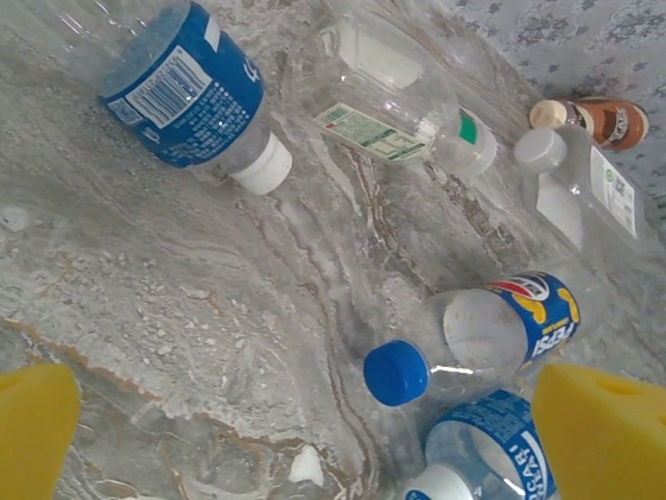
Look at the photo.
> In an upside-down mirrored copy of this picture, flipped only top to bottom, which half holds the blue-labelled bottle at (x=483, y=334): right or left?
Right.
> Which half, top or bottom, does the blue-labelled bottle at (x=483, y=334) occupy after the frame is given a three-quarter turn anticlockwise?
Bottom.
